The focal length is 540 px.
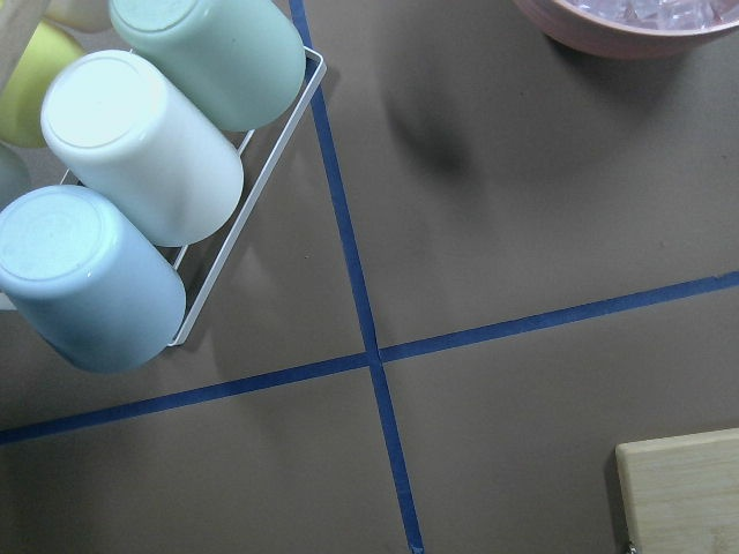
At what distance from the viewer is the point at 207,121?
269 mm

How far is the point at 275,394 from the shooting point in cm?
36.9

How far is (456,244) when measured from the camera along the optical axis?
1.198 feet

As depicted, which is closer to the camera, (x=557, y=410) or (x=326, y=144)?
(x=557, y=410)

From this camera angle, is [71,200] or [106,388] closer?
[71,200]

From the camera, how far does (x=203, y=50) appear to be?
0.242 meters

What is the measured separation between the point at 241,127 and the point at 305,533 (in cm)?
26.5

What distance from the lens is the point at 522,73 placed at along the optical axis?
0.368 metres

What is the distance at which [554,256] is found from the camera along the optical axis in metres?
0.359

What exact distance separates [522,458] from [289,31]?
293 mm

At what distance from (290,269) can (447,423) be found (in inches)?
5.87

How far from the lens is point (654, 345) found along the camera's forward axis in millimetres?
350

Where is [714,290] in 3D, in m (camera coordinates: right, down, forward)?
(0.224, 0.007, 0.349)

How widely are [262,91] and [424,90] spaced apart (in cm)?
14.0

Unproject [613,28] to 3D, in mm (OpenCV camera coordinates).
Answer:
(126, -131, 277)

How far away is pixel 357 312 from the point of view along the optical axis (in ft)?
1.207

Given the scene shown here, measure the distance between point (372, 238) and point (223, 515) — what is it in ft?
0.707

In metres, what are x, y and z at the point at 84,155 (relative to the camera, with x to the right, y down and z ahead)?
(-0.121, -0.053, 0.227)

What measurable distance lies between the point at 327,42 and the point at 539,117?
0.158 m

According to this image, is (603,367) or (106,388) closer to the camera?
(603,367)

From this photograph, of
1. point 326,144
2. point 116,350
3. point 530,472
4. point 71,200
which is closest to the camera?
point 71,200

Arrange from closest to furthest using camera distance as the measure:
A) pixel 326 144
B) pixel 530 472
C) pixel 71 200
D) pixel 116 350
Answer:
1. pixel 71 200
2. pixel 116 350
3. pixel 530 472
4. pixel 326 144

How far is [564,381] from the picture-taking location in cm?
35.3
